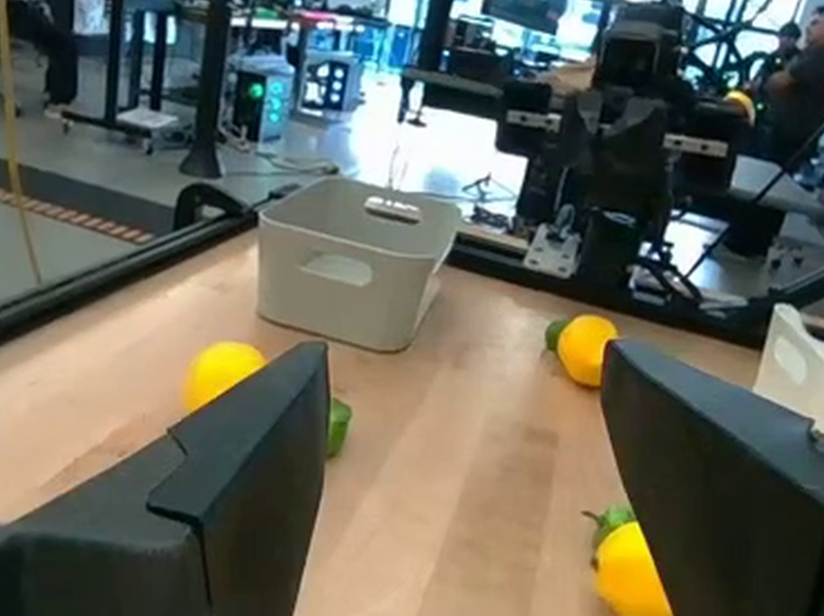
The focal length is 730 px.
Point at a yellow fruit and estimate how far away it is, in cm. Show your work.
Position in the image: (228, 360)
Edge pixels: (184, 390), (252, 346)
Size in pixels = √((252 - 184)² + (390 - 346)²) = 81 px
Real size ≈ 4.4 cm
Depth = focal length × real size / size in pixels = 730 × 4.4 / 81 = 39.7 cm
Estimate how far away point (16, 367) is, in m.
0.44
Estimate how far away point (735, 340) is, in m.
0.72
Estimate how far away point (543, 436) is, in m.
0.48
